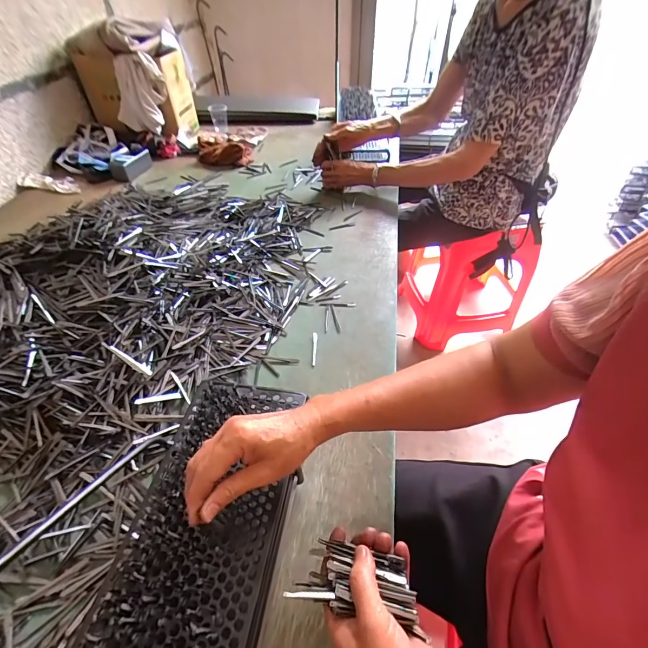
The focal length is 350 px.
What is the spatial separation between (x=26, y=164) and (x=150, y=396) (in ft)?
3.383

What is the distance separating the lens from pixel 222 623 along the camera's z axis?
11.55 inches

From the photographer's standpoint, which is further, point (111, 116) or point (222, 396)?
point (111, 116)

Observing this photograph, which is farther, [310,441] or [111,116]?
[111,116]

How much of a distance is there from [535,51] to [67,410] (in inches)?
39.43

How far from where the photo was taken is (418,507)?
0.439 m

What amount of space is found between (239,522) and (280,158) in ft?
4.012

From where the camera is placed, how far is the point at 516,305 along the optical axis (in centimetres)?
129.4

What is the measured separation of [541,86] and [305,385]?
2.460 feet

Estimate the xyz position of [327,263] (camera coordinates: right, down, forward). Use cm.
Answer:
(0.8, -13.0, 75.0)

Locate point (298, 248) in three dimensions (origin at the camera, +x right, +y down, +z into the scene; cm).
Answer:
(-5.8, -16.9, 78.8)

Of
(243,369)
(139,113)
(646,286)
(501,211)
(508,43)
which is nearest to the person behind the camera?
(646,286)

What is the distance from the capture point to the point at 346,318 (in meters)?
0.631

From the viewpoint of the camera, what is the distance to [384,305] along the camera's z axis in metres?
0.658

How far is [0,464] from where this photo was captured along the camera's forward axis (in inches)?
18.23

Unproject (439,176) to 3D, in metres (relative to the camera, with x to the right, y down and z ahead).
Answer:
(0.294, -0.376, 0.893)

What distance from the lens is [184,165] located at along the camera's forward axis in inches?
44.96

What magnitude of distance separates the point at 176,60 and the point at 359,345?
1.220 metres

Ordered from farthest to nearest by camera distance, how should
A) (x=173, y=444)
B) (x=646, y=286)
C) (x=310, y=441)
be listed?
(x=173, y=444), (x=310, y=441), (x=646, y=286)

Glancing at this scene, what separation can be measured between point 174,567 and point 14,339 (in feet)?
1.411

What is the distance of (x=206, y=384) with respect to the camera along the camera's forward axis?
1.503 ft

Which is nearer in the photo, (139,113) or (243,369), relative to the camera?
(243,369)

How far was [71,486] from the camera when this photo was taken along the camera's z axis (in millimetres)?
431
